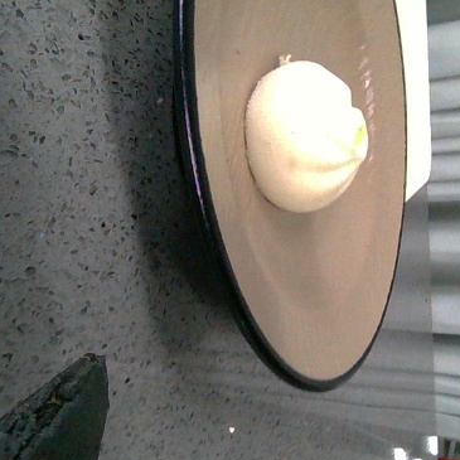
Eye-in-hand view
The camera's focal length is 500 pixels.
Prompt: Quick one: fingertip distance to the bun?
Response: The gap is 99 millimetres.

